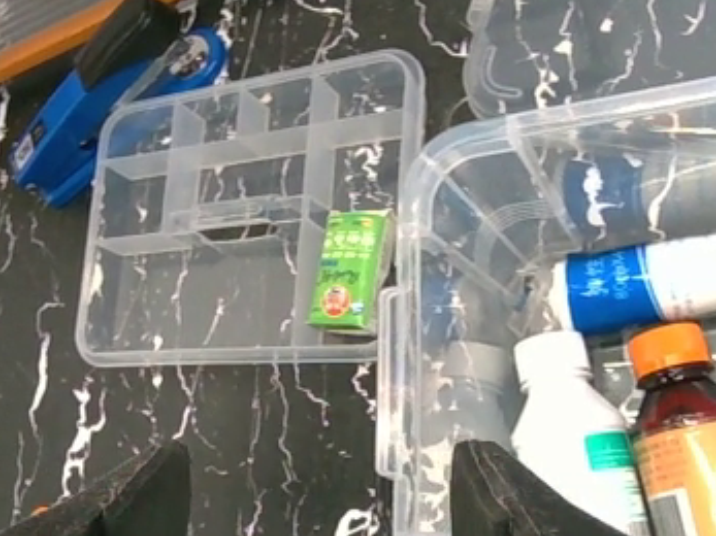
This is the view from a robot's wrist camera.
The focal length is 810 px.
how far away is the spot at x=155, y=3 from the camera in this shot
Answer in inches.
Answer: About 18.1 inches.
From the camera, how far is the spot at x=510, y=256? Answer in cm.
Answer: That's 34.8 centimetres.
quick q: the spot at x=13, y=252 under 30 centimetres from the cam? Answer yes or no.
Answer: No
